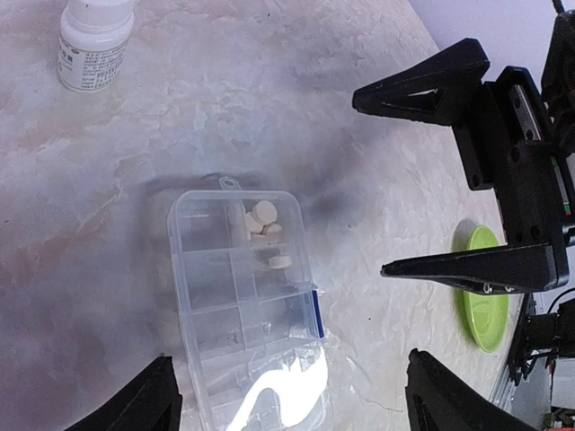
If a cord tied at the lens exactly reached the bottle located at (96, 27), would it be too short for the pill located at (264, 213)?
Yes

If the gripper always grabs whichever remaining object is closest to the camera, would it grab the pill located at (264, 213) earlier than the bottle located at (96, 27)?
No

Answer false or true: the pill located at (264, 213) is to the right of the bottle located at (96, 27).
True

